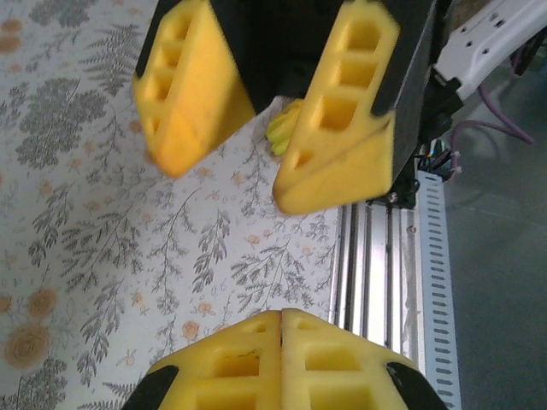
Q1. Compare the depth of the surface at <298, 185> and the surface at <111, 187>; which is closer to the camera? Tell me briefly.
A1. The surface at <298, 185> is closest.

Q2. How much distance separates the camera from the surface at <325, 118>? Tell me briefly.
A2. Looks like 9.9 centimeters.

Q3. Given 25 centimeters, is the surface at <513, 387> nearer the camera than that?
A3. No

